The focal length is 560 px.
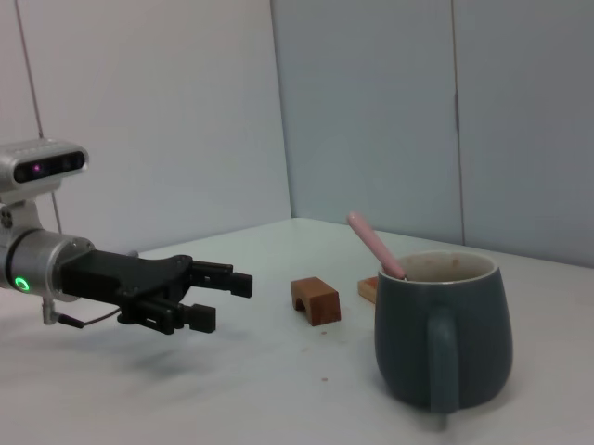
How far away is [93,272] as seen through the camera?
1.499ft

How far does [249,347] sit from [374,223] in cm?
44.6

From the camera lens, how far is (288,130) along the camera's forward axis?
40.94 inches

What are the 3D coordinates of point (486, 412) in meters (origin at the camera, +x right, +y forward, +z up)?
(0.117, 0.362, -0.120)

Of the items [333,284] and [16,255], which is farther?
[333,284]

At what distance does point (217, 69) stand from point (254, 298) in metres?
0.490

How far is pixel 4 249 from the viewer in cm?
47.0

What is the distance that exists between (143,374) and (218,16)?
67.6 centimetres

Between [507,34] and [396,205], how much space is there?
29.0cm

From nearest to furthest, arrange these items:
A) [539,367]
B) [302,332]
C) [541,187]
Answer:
[539,367]
[302,332]
[541,187]

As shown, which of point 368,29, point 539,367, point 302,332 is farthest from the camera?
point 368,29

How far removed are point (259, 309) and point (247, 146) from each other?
47.9 cm

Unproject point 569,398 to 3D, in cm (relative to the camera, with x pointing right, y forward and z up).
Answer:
(17.2, 36.8, -11.3)

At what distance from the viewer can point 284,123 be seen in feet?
3.427

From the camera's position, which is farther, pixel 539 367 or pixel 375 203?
pixel 375 203

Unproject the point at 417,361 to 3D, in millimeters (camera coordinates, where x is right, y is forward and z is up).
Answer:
(71, 354, -86)

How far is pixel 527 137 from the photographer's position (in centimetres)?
65.3

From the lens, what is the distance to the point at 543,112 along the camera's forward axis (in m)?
0.632

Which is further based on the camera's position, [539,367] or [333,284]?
[333,284]

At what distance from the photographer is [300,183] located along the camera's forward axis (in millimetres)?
1041

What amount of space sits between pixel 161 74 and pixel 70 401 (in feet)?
2.004

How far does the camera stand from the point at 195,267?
19.41 inches

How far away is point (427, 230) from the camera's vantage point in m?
0.808
